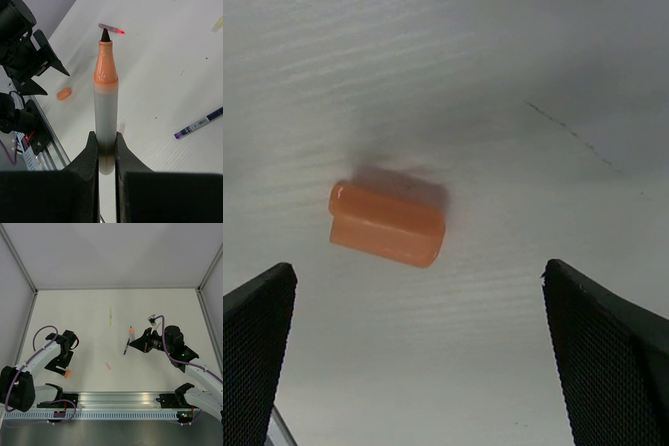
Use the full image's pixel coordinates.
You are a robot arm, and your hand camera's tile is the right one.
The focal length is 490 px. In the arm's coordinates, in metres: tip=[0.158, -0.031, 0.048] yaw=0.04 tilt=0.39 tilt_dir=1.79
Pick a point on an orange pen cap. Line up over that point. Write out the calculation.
Orange pen cap: at (387, 223)
Spot straight below the gripper: (422, 222)
Error right in the picture ≈ -0.013 m
Error up in the picture ≈ 0.001 m
Picture right, in the arm's axes = (cos(yaw), sin(yaw)) = (cos(0.04), sin(0.04)) = (0.999, 0.040)
Picture up, in the arm's axes = (-sin(yaw), cos(yaw)) = (-0.040, 0.999)
Move = error right × picture right + error up × picture up = -0.013 × (0.999, 0.040) + 0.001 × (-0.040, 0.999) = (-0.013, 0.000) m
New position = tip + move = (0.158, -0.031) + (-0.013, 0.000) = (0.145, -0.031) m
Distance to move = √((-0.013)² + 0.000²) = 0.013 m
Lined up already (within 0.02 m)? 0.013 < 0.02, so yes
